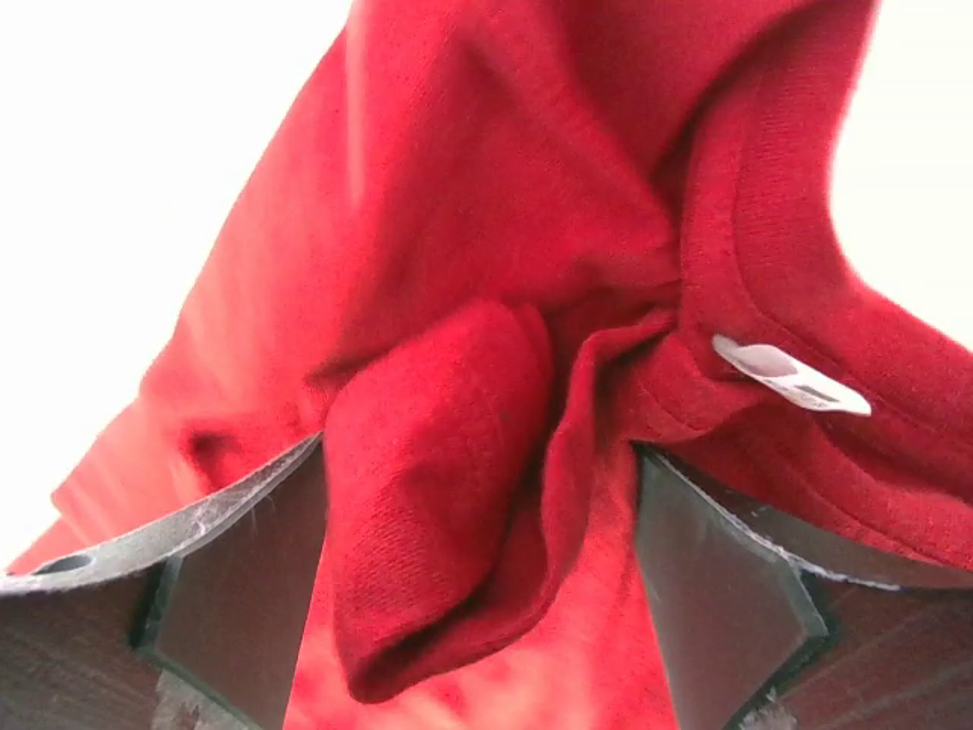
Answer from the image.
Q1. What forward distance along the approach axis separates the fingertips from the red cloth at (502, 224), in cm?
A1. 1.6

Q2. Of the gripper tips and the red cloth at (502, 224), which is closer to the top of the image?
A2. the red cloth at (502, 224)

